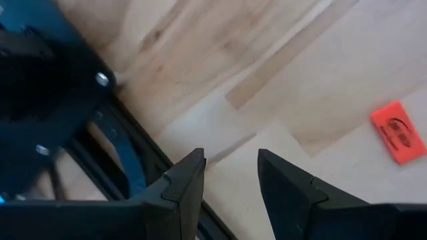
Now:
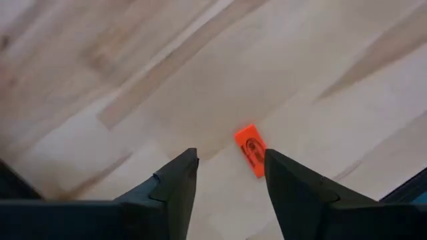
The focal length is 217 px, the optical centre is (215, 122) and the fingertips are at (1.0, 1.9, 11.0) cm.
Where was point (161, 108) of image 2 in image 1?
[288, 86]
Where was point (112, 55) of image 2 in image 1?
[242, 37]
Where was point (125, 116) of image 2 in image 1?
[252, 96]
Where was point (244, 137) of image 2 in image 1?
[385, 117]
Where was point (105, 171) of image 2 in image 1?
[228, 150]
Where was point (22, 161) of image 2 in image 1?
[161, 136]
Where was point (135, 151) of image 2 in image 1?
[258, 130]
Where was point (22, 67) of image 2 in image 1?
[167, 55]
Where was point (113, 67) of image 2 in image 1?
[243, 48]
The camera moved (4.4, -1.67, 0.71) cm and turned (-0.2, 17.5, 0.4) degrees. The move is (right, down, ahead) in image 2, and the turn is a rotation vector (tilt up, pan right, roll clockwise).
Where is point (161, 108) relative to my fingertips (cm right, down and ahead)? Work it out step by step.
In image 1: (288, 86)
Lens distortion: small
With the camera's turn undone = (288, 86) rotated by (0.2, -17.5, -0.4) degrees = (219, 87)
Parallax in x = 219 - 161 = 58 px
Pixels from centre = 219 - 215 = 4 px
Depth = (focal length * move right - pixels from centre * move ahead) / parallax = (217 * 4.4 - 4 * 0.71) / 58 = (954.8 - 2.84) / 58 = 951.96 / 58 = 16.4 cm
Right of the camera = (x - centre x) * depth / focal length = (161 - 215) * 16.4 / 217 = -4.1 cm
Down from the camera = (y - centre y) * depth / focal length = (108 - 122) * 16.4 / 217 = -1.1 cm
Offset = (right, down, depth) - fingertips = (-4.1, -1.1, 16.4) - (1.0, 1.9, 11.0) = (-5.1, -3.0, 5.4) cm
If I closed now, would that point be between the fingertips? no
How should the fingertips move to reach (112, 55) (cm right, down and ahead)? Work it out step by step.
In image 1: (242, 37)
Lens distortion: small
With the camera's turn undone = (242, 37) rotated by (0.2, -17.5, -0.4) degrees = (175, 35)
Parallax in x = 175 - 112 = 63 px
Pixels from centre = 175 - 215 = -40 px
Depth = (focal length * move right - pixels from centre * move ahead) / parallax = (217 * 4.4 - (-40) * 0.71) / 63 = (954.8 - (-28.4)) / 63 = 983.2 / 63 = 15.6 cm
Right of the camera = (x - centre x) * depth / focal length = (112 - 215) * 15.6 / 217 = -7.4 cm
Down from the camera = (y - centre y) * depth / focal length = (55 - 122) * 15.6 / 217 = -4.8 cm
Offset = (right, down, depth) - fingertips = (-7.4, -4.8, 15.6) - (1.0, 1.9, 11.0) = (-8.4, -6.7, 4.6) cm
If I closed now, would that point be between the fingertips? no
